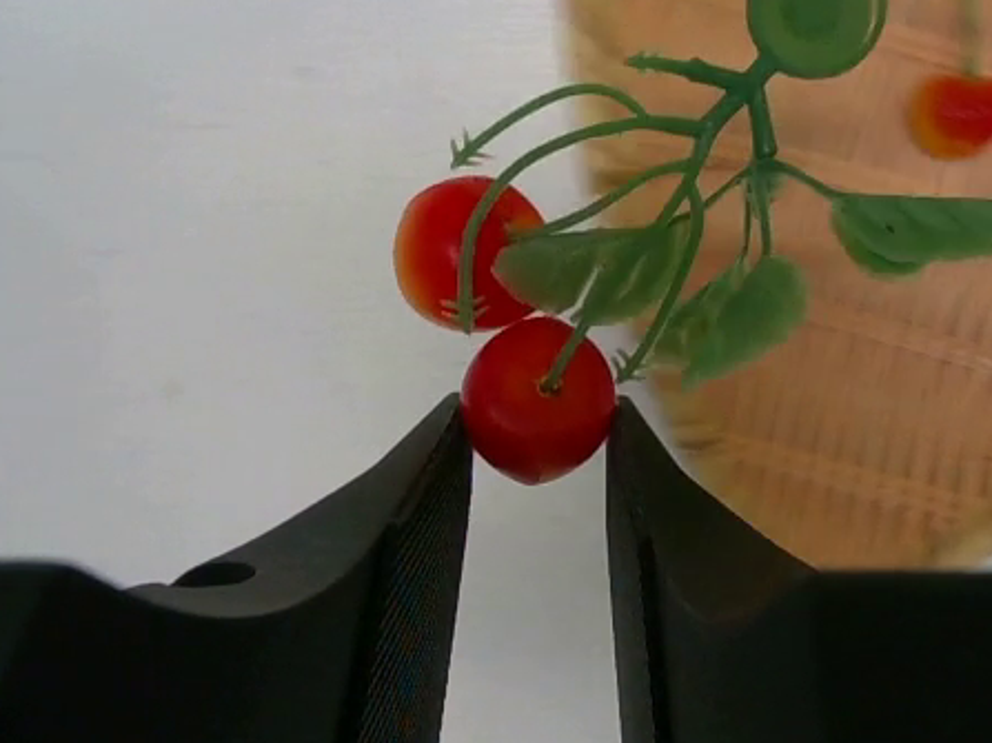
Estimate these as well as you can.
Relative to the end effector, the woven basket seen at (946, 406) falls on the right.
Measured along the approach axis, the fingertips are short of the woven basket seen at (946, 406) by 2.0 in.
